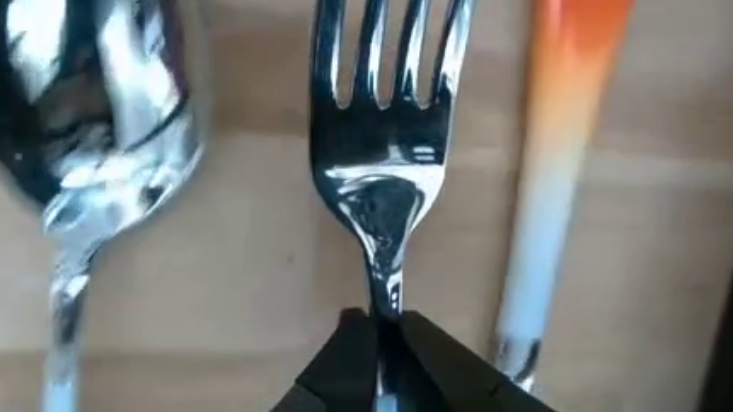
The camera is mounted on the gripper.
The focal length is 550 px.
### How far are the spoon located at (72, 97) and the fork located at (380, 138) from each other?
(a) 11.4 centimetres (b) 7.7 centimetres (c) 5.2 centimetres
c

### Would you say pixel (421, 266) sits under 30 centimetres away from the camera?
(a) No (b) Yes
b

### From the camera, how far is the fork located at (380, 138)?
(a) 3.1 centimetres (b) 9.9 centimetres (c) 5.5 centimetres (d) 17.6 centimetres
b

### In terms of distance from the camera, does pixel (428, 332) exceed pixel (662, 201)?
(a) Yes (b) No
b

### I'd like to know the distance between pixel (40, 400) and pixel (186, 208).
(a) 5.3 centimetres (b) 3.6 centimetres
a

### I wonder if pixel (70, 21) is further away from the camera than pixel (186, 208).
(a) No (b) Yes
a

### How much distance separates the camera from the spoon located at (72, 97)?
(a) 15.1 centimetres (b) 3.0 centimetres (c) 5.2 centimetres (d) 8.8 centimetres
d

